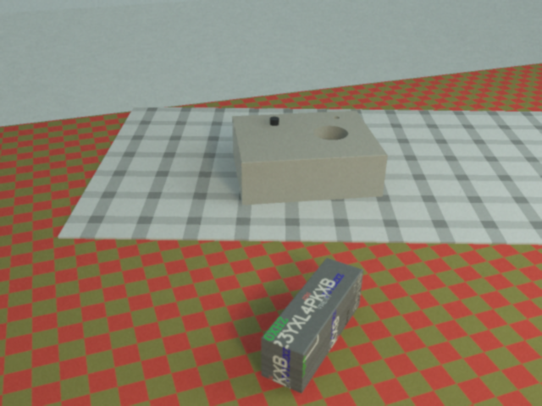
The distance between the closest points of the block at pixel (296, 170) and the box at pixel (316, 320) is 14.3 cm.
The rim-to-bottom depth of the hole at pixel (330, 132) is 1.5 cm.
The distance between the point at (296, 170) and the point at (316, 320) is 21.3 cm.
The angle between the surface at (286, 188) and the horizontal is 90 degrees.
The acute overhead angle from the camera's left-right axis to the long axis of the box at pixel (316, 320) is 60 degrees.
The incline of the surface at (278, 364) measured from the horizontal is 90 degrees.
